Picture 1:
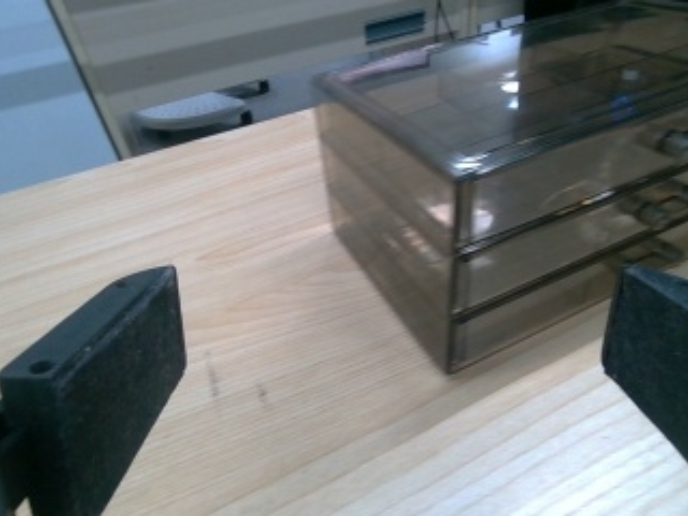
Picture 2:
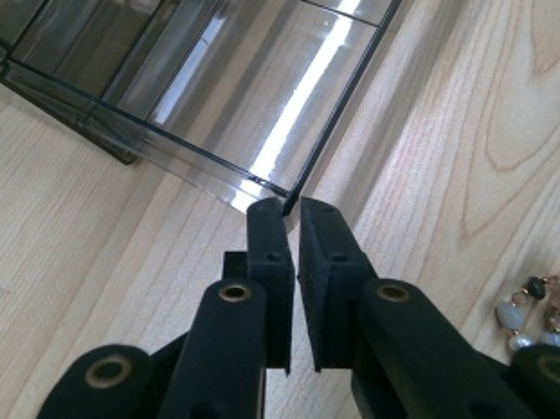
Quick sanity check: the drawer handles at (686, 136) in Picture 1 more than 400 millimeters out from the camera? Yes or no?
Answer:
no
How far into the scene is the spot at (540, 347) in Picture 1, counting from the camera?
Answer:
Around 223 millimeters.
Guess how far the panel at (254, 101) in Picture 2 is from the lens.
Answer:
Approximately 173 millimeters.
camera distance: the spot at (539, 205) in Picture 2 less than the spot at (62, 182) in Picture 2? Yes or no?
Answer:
yes
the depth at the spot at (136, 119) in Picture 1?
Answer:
1775 millimeters, roughly.
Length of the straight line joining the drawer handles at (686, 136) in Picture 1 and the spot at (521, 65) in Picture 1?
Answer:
The distance is about 128 millimeters.
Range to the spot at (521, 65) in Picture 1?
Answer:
Maybe 288 millimeters.
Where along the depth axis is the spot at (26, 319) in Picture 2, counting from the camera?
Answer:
The spot at (26, 319) in Picture 2 sits about 164 millimeters away.
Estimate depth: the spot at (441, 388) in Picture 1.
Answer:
211 millimeters.
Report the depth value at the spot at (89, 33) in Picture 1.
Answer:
Somewhere near 1097 millimeters.
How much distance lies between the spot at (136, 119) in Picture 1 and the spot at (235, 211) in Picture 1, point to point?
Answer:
It comes to 1679 millimeters.
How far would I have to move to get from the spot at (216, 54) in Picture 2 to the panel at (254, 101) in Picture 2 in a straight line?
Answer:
Approximately 32 millimeters.
